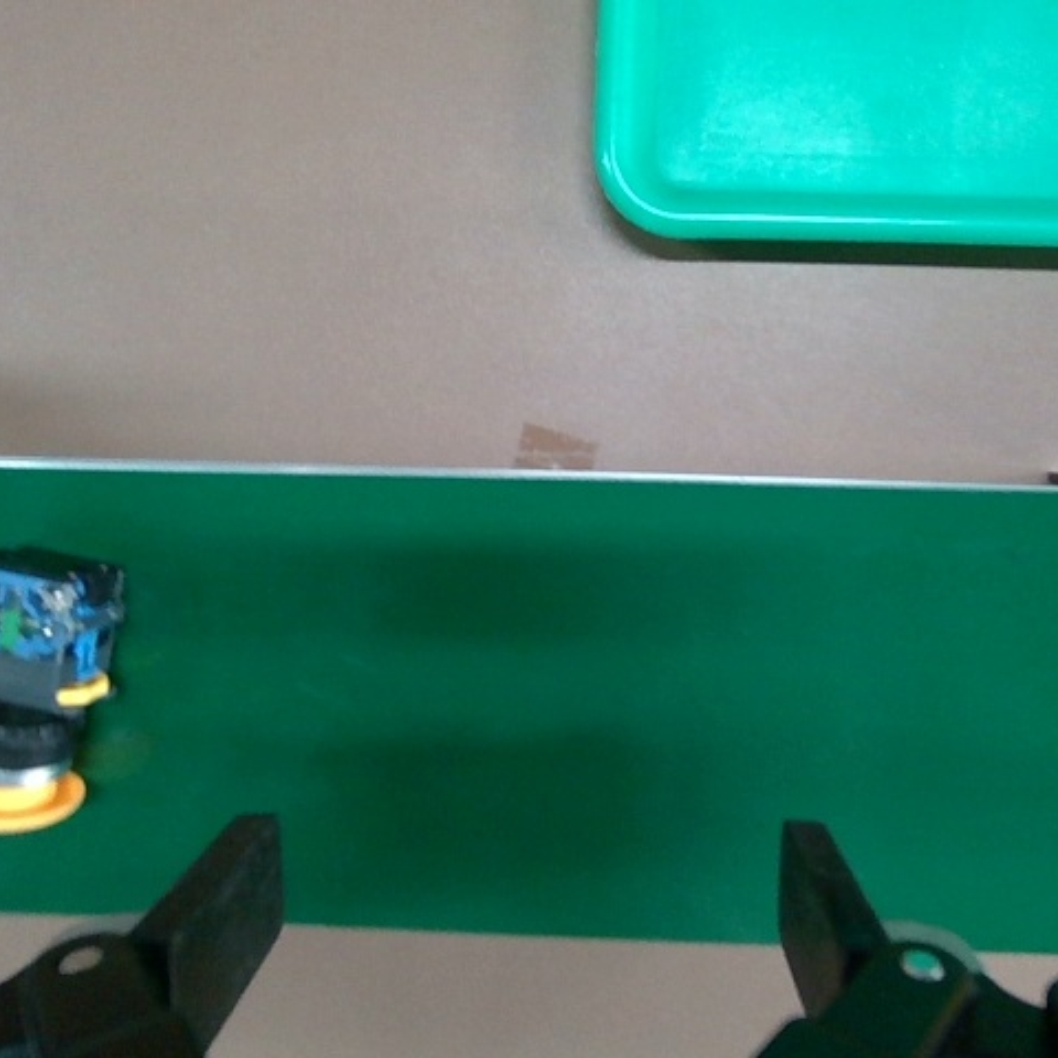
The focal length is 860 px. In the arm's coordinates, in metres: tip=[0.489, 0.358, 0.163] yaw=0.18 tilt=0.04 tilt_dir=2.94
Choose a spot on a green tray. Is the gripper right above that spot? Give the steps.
Green tray: pixel (523, 704)
Going straight down, the gripper lands at: (569, 694)
Error right in the picture ≈ -0.014 m
Error up in the picture ≈ -0.003 m
Picture right, in the arm's axes = (cos(yaw), sin(yaw)) = (cos(0.18), sin(0.18)) = (0.984, 0.179)
Picture up, in the arm's axes = (-sin(yaw), cos(yaw)) = (-0.179, 0.984)
Move = error right · picture right + error up · picture up = -0.014 · (0.984, 0.179) + (-0.003) · (-0.179, 0.984) = (-0.013, -0.005) m
New position = tip + move = (0.489, 0.358) + (-0.013, -0.005) = (0.476, 0.353) m
Distance to move = √((-0.013)² + (-0.005)²) = 0.014 m
Lined up (within 0.02 m)? 0.014 < 0.02, so yes
